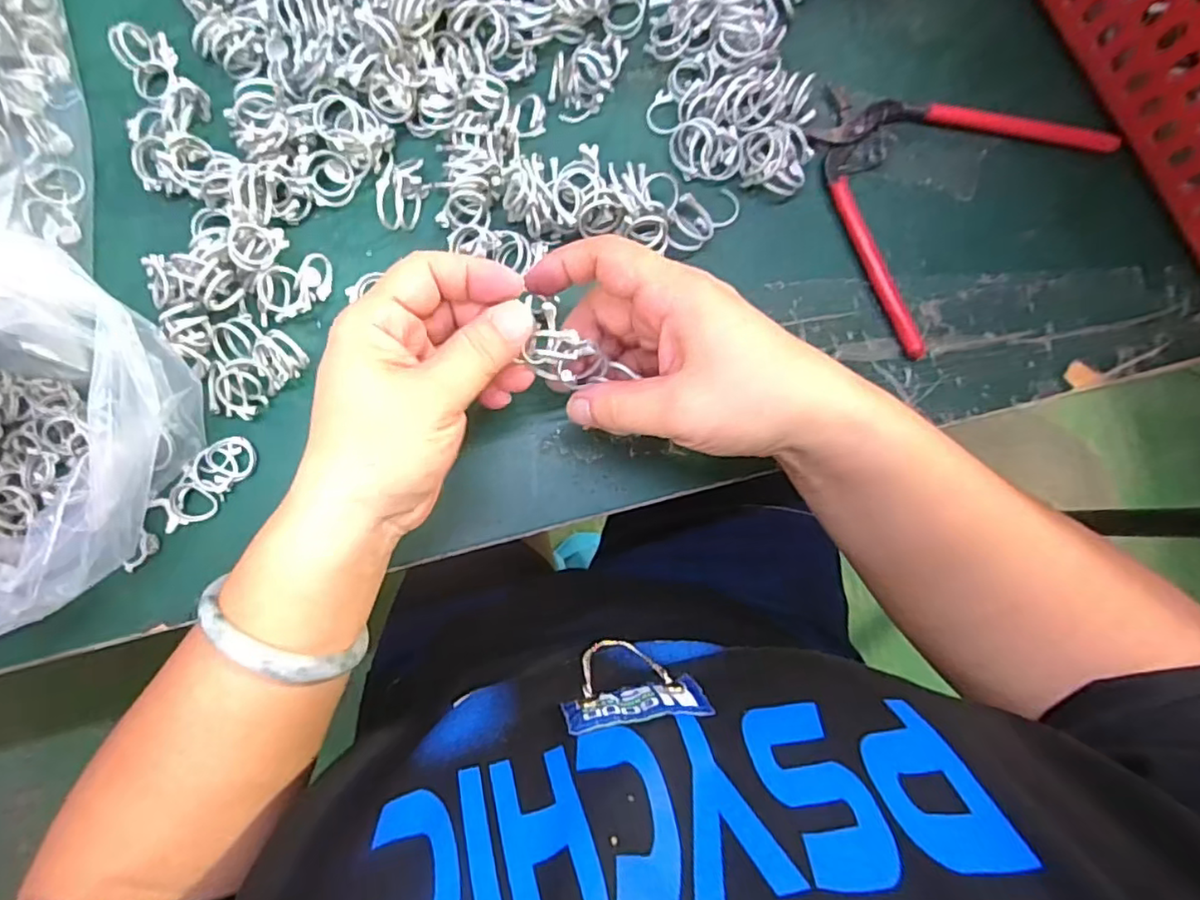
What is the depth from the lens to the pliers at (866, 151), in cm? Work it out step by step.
Edge pixels: (1117, 135), (906, 358)
Actual size parallel to the image plane ≈ 16.4 cm
Apparent size = sqrt((1117 - 906)^2 + (358 - 135)^2) = 307 px
Focal length ≈ 610 px
Distance from the camera = focal length * actual size / apparent size = 610 * 16.4 / 307 = 32.6 cm
